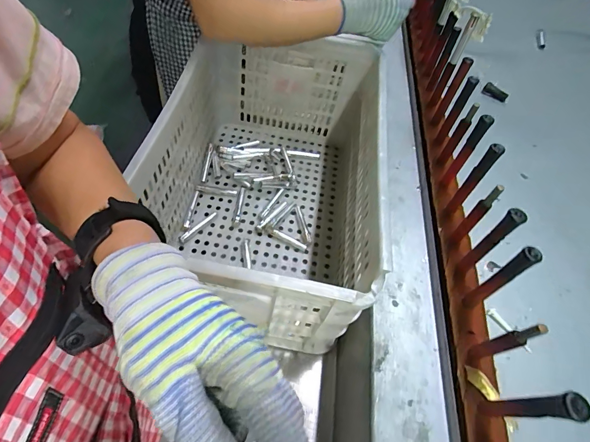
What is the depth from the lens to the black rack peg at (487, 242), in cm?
44.6
